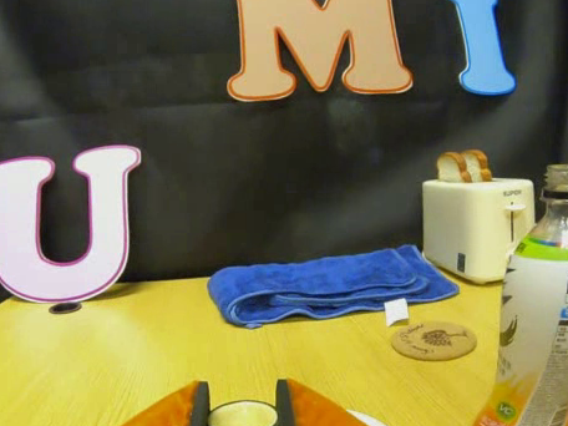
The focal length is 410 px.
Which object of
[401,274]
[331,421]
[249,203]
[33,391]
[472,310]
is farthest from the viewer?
[249,203]

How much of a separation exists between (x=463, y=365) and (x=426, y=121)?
53.9 centimetres

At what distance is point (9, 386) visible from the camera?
0.28 metres

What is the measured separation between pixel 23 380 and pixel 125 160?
45.2 centimetres

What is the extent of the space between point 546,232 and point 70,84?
2.349ft

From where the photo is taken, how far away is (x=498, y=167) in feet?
2.37

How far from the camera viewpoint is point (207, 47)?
24.48 inches

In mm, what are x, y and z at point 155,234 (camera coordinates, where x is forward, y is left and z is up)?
(671, 224, -44)

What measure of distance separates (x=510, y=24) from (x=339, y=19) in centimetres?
41.7

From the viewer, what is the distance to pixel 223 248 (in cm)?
69.7

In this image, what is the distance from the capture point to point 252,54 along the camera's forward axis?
62.3 centimetres

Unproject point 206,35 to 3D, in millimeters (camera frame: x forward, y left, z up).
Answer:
(618, 127, 348)

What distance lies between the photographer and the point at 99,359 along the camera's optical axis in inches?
14.32

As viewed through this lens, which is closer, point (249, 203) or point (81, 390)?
point (81, 390)

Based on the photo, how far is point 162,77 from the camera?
24.43 inches

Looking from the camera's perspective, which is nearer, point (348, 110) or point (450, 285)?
point (450, 285)

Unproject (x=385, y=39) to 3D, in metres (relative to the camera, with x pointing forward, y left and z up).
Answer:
(0.675, -0.200, 0.369)

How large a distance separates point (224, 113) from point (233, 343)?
42.4 centimetres

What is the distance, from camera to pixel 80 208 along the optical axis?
635 mm

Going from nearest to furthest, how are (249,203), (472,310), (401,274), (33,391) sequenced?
1. (33,391)
2. (472,310)
3. (401,274)
4. (249,203)

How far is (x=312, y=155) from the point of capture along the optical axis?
0.68 meters

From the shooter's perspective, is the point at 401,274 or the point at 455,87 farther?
the point at 455,87

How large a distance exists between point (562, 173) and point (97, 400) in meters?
0.37
